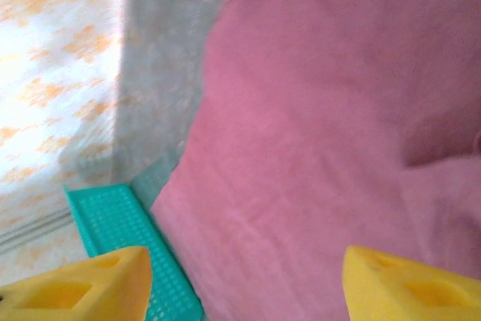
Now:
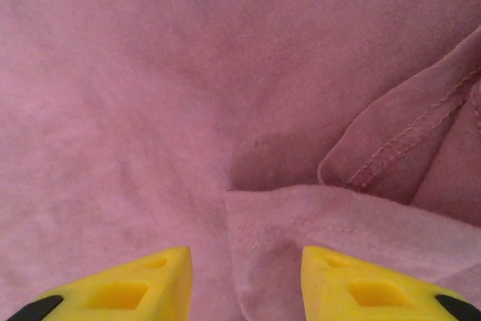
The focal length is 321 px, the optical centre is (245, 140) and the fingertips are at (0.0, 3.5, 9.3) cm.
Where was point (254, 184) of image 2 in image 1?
[426, 161]
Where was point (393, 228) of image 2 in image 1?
out of view
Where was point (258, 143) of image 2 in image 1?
[419, 125]
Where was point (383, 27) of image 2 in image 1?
out of view
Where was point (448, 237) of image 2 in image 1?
out of view
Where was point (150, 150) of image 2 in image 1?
[337, 144]
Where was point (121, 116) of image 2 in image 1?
[313, 123]
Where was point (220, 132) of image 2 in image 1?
[385, 122]
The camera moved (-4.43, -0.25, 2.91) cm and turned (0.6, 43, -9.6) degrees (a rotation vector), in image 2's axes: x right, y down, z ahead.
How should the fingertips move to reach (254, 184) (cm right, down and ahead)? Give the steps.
In image 1: (426, 161)
Lens distortion: small
Corrected for the turn = (426, 161) rotated by (-0.6, -43, 9.6) degrees = (163, 169)
Shift in x = 163 − 254 = -91 px
Pixels from centre = 163 − 245 = -82 px
Depth = (focal length × move right − pixels from centre × move ahead) ÷ shift = (321 × (-4.43) − (-82) × 2.91) ÷ (-91) = (-1422.03 − (-238.62)) ÷ (-91) = -1183.41 ÷ (-91) = 13.0 cm
Right of the camera = (x − centre x) × depth ÷ focal length = (254 − 245) × 13.0 ÷ 321 = 0.4 cm
Down from the camera = (y − centre y) × depth ÷ focal length = (184 − 140) × 13.0 ÷ 321 = 1.8 cm
From the fingertips = (right, down, depth) − fingertips = (0.4, 1.8, 13.0) − (0.0, 3.5, 9.3) = (0.4, -1.7, 3.7) cm
Would closing now pinch that exact spot? no
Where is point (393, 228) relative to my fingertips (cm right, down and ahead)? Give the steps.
In image 1: out of view, so can't triangulate
Depth by eye ≈ 10.6 cm
Right of the camera = (x − centre x) × depth ÷ focal length = (393 − 245) × 10.6 ÷ 321 = 4.9 cm
Down from the camera = (y − centre y) × depth ÷ focal length = (228 − 140) × 10.6 ÷ 321 = 2.9 cm
From the fingertips = (right, down, depth) − fingertips = (4.9, 2.9, 10.6) − (0.0, 3.5, 9.3) = (4.9, -0.6, 1.3) cm
Would closing now pinch that exact spot? maybe
